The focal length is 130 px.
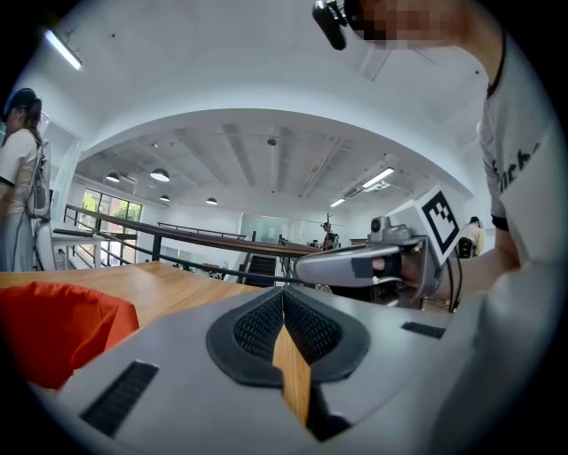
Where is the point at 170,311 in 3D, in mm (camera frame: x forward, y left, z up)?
(314, 368, -290)

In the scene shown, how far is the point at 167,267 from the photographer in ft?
2.223

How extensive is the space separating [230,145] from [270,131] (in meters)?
1.105

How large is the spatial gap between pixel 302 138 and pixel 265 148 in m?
0.945

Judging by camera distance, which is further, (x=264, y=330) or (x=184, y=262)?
(x=184, y=262)

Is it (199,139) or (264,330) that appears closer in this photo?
(264,330)

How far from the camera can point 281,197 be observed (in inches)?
203.55

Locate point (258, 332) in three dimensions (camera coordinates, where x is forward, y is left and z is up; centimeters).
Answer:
(7.5, 1.6, -7.4)

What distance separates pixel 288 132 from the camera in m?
2.442

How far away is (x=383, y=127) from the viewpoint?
1.011 m

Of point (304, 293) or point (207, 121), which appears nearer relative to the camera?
point (304, 293)

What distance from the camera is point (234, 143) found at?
9.272ft

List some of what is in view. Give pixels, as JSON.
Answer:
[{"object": "container", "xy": [53, 324]}]

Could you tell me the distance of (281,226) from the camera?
5.229m

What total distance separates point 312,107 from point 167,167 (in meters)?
5.276

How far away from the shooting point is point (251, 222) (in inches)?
203.65

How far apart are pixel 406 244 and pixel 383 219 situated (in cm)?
5.6

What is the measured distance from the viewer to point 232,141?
108.58 inches
